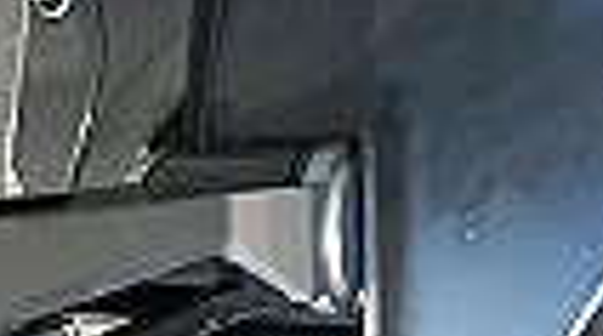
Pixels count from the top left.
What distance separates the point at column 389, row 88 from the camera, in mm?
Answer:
410 millimeters
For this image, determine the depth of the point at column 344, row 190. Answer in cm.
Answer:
34.9 centimeters
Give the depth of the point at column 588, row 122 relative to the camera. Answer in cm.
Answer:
34.9 centimeters
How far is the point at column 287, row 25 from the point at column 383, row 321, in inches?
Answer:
11.5 inches
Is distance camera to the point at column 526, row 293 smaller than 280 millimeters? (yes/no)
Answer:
No
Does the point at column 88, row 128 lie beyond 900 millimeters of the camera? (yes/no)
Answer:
No
